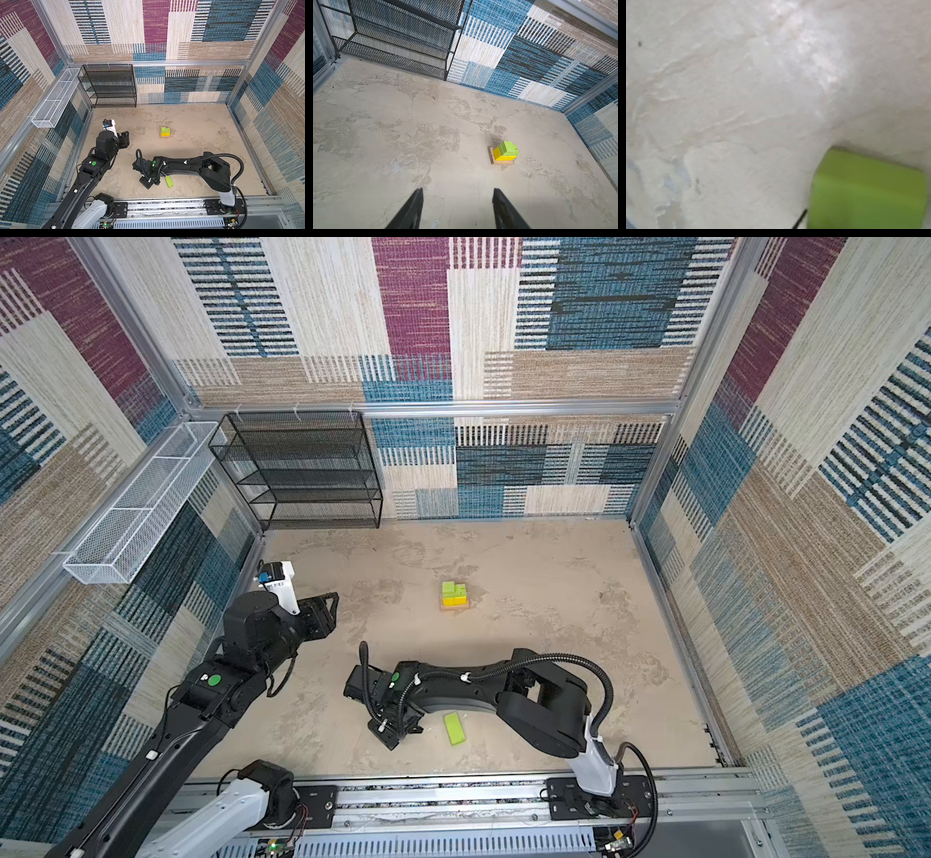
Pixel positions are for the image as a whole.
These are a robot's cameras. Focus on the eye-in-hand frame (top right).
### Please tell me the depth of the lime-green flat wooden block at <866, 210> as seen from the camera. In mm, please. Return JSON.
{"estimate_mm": 88}

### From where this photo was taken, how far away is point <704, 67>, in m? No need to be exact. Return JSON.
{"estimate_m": 0.11}

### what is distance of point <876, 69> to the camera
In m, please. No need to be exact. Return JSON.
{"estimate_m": 0.08}

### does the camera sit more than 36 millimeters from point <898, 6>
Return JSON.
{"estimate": true}

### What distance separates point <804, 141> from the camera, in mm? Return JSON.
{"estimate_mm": 102}

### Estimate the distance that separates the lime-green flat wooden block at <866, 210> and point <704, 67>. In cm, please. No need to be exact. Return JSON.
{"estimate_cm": 6}

